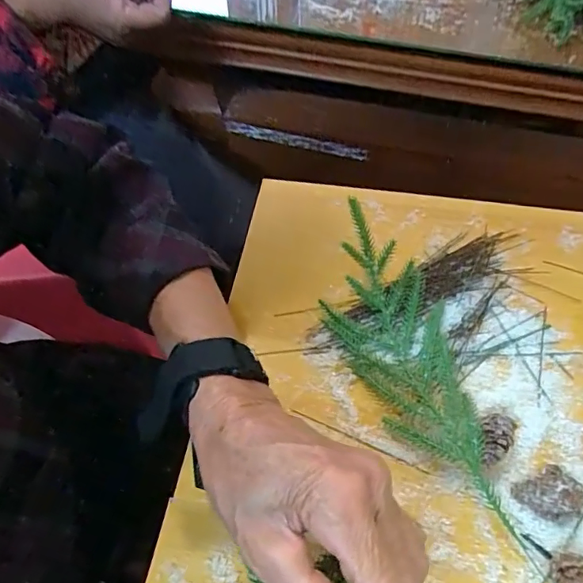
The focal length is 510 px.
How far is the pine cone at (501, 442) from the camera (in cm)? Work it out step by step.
Opposite edges: (493, 412), (493, 466)
Physical size ≈ 3.5 cm
Size in pixels = 466 − 412 = 54 px
Distance = focal length × physical size / size in pixels = 510 × 3.5 / 54 = 33.1 cm
